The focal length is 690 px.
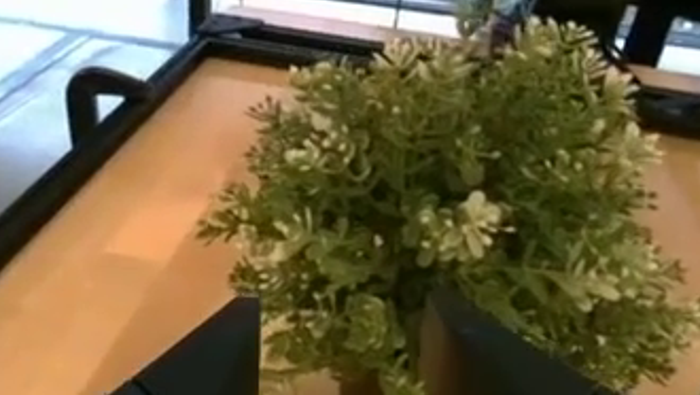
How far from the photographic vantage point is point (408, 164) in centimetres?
23.9

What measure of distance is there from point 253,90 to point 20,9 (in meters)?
2.670

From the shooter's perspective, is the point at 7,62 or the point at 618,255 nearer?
the point at 618,255

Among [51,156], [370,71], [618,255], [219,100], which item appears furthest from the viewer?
[51,156]

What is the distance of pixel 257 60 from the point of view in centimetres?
70.6

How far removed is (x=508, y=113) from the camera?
243mm

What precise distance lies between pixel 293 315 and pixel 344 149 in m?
0.063

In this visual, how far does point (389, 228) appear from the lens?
24.1 centimetres

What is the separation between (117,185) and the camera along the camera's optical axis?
0.503 m

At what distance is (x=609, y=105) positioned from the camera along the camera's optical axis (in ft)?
0.806

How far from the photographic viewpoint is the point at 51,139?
2050 mm

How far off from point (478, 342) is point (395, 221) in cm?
15.6

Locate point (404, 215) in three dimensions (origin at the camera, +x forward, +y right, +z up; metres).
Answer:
(0.235, 0.017, -0.006)

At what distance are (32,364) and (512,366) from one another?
343mm

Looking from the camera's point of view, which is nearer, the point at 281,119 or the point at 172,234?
the point at 281,119

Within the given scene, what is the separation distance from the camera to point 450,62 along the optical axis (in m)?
0.241

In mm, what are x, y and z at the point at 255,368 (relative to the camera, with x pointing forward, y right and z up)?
(91, -13, -23)

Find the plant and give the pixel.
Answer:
(459, 221)
